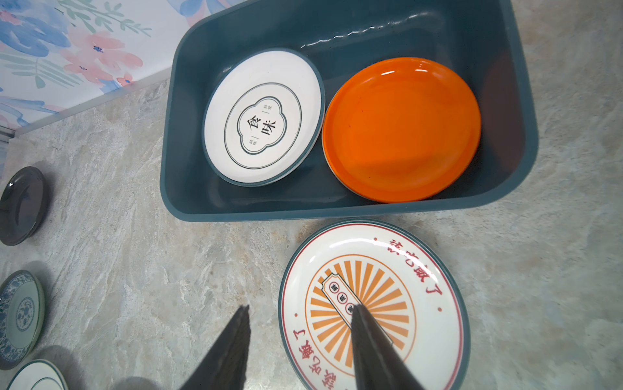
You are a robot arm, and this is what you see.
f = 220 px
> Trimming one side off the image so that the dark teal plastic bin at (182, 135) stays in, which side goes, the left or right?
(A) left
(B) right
B
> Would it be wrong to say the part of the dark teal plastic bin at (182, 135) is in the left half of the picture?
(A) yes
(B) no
B
